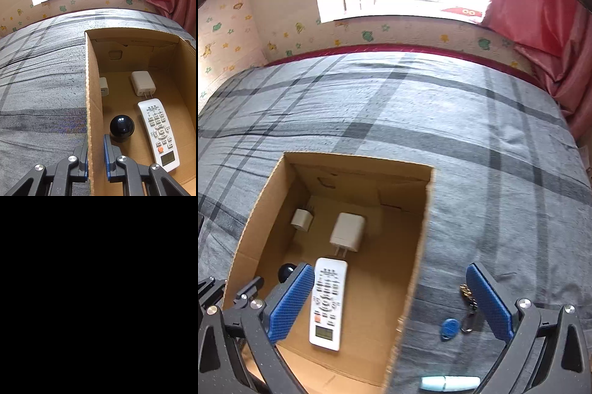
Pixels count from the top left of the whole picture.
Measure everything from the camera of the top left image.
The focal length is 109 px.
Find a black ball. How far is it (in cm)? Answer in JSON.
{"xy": [122, 127], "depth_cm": 15.0}
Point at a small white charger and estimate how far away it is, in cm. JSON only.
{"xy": [104, 86], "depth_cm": 20.3}
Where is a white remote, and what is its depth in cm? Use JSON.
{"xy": [159, 134], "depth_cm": 15.5}
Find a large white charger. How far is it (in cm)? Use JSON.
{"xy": [143, 83], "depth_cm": 19.8}
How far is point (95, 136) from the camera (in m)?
0.089
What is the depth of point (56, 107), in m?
0.219
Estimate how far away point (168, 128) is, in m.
0.155
